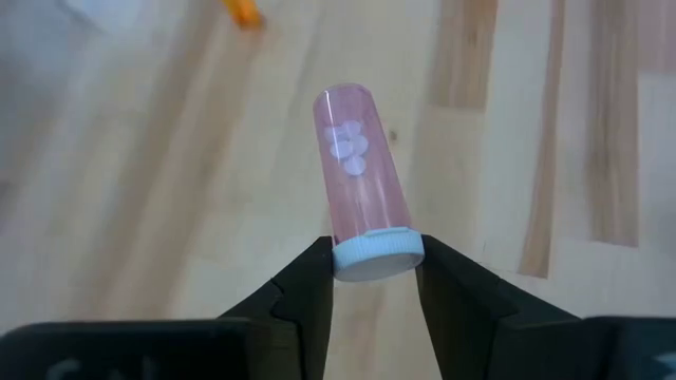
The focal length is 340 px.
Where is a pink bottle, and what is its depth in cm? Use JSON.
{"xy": [378, 251], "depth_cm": 9.0}
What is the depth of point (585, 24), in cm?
23.1
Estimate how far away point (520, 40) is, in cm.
23.8
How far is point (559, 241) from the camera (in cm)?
19.7
